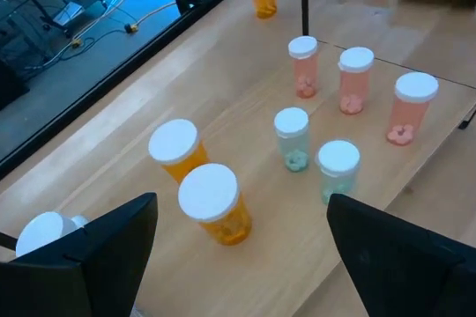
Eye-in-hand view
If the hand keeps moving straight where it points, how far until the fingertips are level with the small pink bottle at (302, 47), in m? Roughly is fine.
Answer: 0.19 meters
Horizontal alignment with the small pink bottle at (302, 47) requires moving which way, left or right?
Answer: Right
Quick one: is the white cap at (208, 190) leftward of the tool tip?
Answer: Yes
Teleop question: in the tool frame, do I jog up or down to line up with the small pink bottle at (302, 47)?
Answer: Up
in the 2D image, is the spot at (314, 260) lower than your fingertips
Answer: Yes
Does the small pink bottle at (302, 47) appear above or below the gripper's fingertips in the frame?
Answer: Above
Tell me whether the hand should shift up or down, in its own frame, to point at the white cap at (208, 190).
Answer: Down
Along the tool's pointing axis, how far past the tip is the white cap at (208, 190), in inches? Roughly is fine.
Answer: 3 inches
